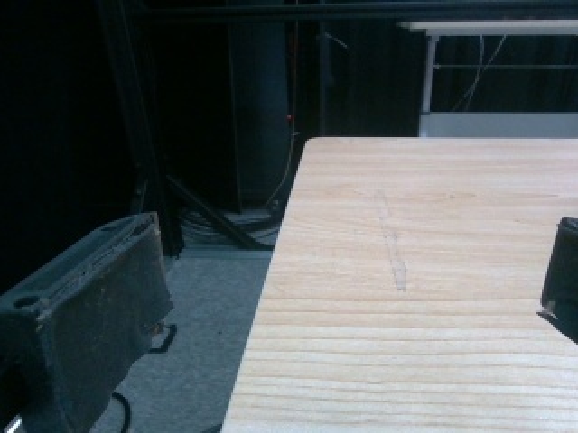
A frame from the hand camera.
[INFO] sensor-to-pixel (293, 322) distance: 206 mm
[INFO] pixel (562, 412) camera depth: 154 mm
[INFO] pixel (37, 56) observed depth: 920 mm
